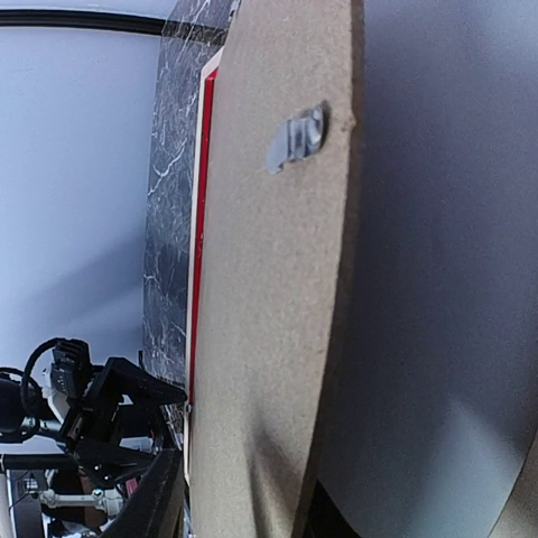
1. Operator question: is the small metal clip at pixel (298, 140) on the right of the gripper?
yes
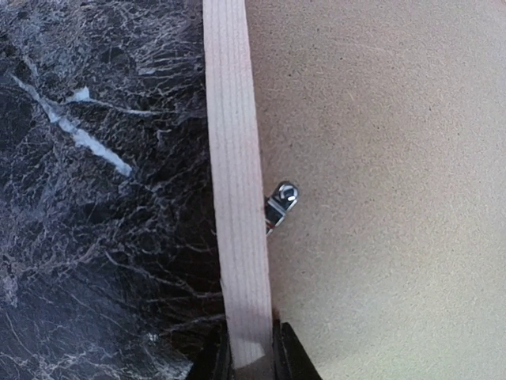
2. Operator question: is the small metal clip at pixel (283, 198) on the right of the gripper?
yes
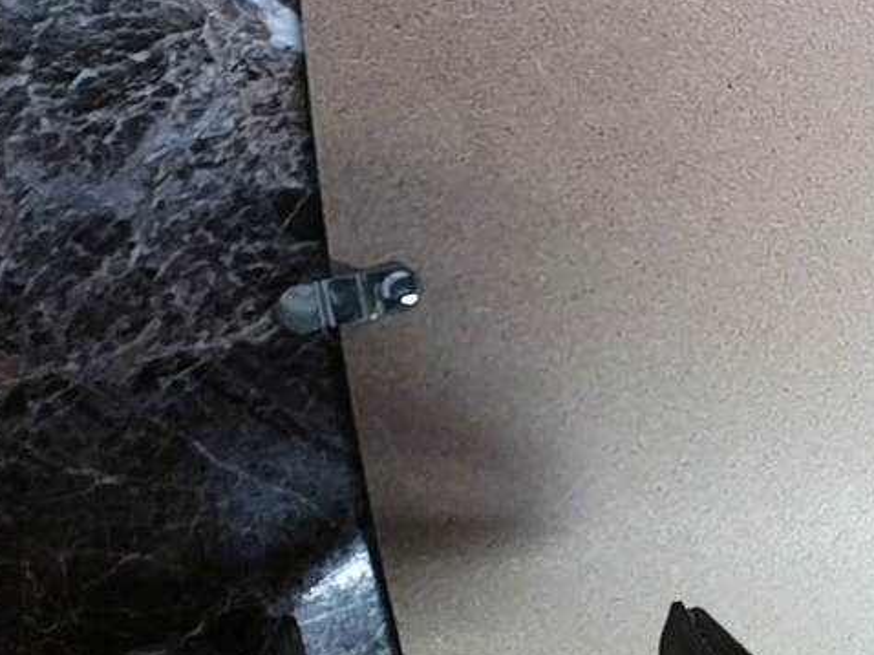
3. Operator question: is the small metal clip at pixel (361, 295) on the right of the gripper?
no
